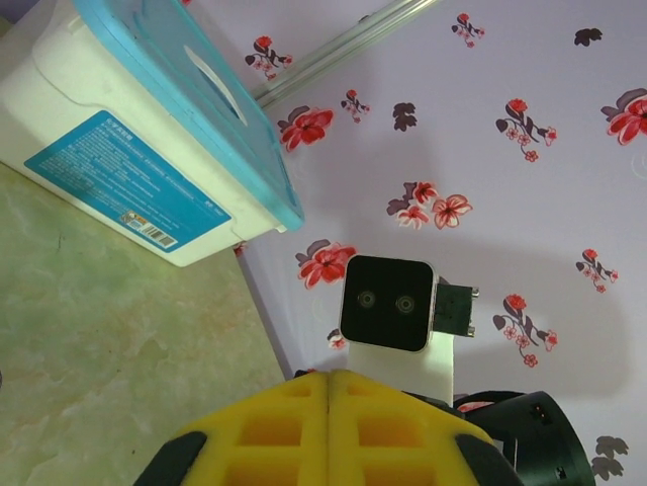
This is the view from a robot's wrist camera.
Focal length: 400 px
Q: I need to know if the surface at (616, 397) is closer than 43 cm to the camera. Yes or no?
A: no
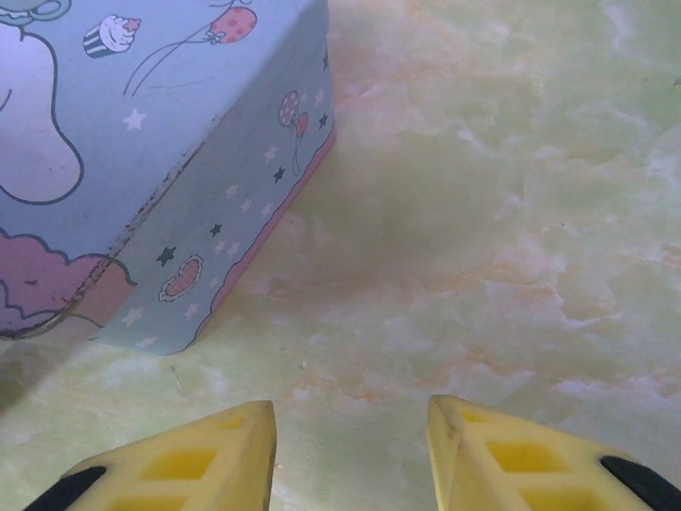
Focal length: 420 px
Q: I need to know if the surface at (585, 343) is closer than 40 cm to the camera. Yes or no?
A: yes
